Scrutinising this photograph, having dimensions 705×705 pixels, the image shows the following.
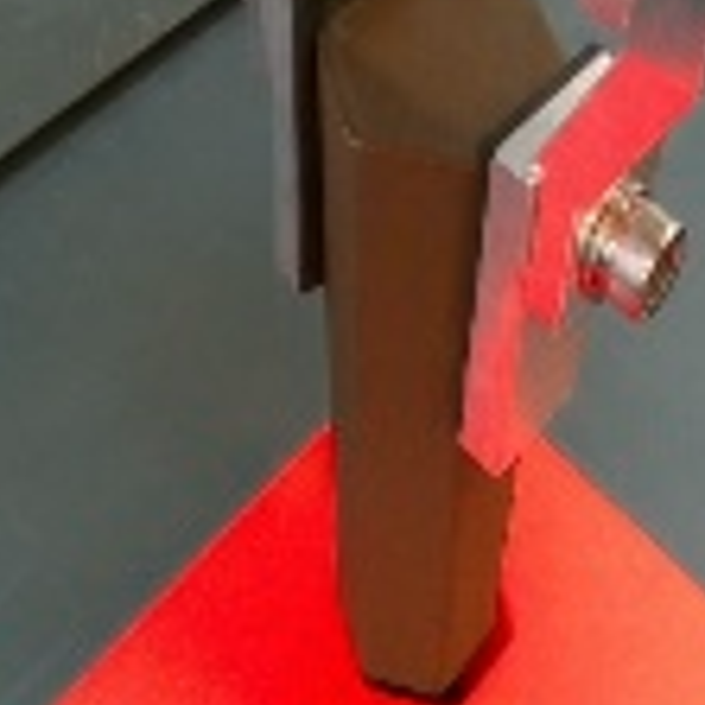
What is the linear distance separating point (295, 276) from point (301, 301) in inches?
6.46

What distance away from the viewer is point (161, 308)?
312 millimetres

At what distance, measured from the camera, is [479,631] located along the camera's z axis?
18.6 centimetres

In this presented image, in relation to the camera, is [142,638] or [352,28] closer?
[352,28]

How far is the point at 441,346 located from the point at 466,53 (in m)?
0.03

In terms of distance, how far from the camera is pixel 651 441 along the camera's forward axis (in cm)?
28.7

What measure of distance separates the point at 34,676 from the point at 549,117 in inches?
7.28

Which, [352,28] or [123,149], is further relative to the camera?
[123,149]

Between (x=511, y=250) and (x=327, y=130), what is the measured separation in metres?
0.03

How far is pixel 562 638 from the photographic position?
0.656ft

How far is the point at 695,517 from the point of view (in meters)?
0.27

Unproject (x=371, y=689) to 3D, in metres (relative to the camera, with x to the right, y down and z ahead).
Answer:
(0.004, 0.050, 0.194)

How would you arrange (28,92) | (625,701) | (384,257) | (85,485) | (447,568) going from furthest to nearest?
(28,92)
(85,485)
(625,701)
(447,568)
(384,257)

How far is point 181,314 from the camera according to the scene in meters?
0.31

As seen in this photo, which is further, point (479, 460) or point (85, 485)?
point (85, 485)

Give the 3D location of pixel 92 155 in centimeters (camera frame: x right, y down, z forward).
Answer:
(-8.9, -4.9, 34.8)

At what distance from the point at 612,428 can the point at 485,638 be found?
0.333 feet

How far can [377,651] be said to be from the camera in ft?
0.59

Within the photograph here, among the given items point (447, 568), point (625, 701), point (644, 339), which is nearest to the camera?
point (447, 568)

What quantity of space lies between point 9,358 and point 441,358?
7.96 inches

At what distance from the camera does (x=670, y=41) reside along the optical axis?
0.10 meters

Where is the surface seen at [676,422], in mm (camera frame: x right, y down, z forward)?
(95, 16, 291)

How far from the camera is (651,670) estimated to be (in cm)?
19.6
